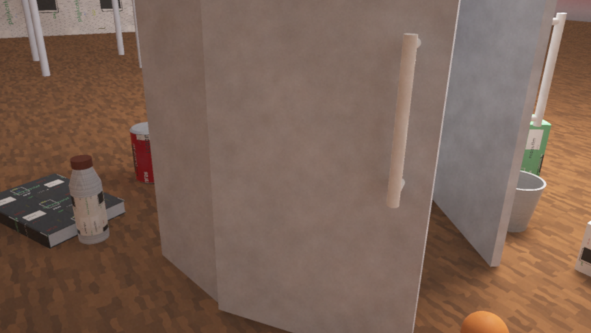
Is the spot at pixel x=99, y=149 or is the bottle @ x=87, y=201 the farther one from the camera? -> the spot at pixel x=99, y=149
What's the range from the camera to the spot at pixel x=86, y=64? -> 82.8 in
How far does the camera sit from the spot at pixel x=99, y=179? -> 28.3 in
